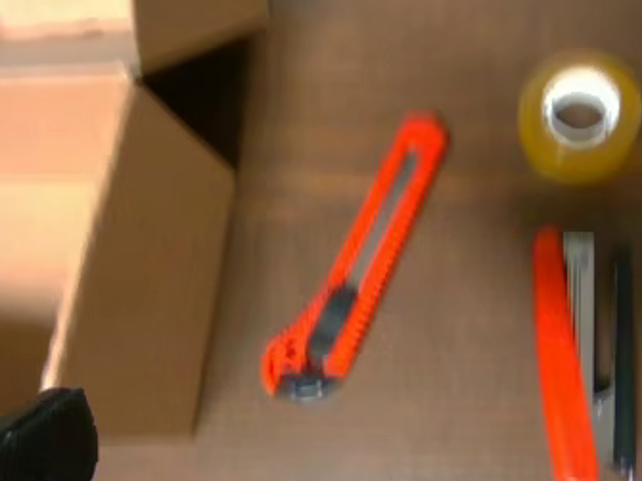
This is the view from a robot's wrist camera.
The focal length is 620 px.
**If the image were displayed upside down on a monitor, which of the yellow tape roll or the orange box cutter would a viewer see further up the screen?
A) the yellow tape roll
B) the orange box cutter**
B)

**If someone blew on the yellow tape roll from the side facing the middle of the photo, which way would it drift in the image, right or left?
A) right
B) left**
A)

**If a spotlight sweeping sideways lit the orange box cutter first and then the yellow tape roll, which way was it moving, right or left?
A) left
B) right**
B)

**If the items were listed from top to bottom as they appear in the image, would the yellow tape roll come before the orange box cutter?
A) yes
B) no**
A)

